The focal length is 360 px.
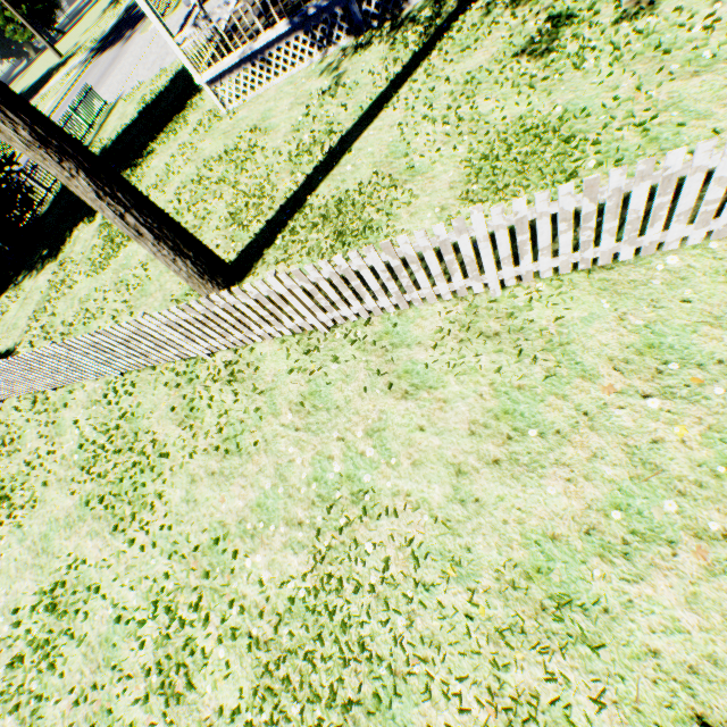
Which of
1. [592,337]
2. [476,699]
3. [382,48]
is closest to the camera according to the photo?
[476,699]

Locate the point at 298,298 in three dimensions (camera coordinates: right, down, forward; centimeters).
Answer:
(-89, -89, 493)

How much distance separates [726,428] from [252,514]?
5.07m

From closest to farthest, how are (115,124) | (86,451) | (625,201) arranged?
1. (625,201)
2. (86,451)
3. (115,124)

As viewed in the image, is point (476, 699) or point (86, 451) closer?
point (476, 699)

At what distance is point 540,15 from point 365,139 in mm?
3812

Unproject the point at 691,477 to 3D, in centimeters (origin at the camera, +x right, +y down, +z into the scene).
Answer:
(277, 96, 307)

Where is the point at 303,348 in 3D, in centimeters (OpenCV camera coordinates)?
(-94, -24, 571)

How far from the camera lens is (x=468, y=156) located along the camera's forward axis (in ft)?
19.6

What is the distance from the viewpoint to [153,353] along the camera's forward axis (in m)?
6.64

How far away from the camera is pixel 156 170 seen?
40.6 ft

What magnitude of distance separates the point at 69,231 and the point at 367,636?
16.9 meters

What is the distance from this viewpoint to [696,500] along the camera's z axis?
2994mm

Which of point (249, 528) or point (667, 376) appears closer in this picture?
point (667, 376)

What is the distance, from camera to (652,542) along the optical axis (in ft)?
9.84

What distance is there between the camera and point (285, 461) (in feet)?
16.2

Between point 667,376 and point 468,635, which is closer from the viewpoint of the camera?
point 468,635

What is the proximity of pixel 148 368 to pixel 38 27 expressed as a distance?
98160 millimetres

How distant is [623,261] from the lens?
4109mm

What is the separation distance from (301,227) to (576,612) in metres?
6.86

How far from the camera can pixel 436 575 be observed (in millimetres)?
3572

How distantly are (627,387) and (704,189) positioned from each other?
2561 mm

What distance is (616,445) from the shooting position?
11.1ft
